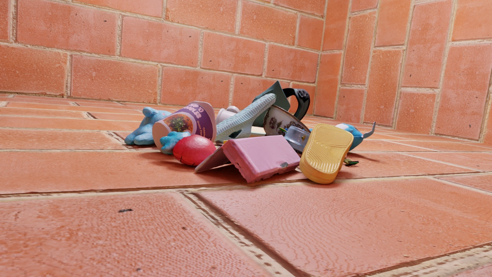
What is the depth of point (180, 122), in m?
0.81
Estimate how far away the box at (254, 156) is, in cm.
75.6
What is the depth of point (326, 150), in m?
0.78
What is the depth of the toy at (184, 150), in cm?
76.4
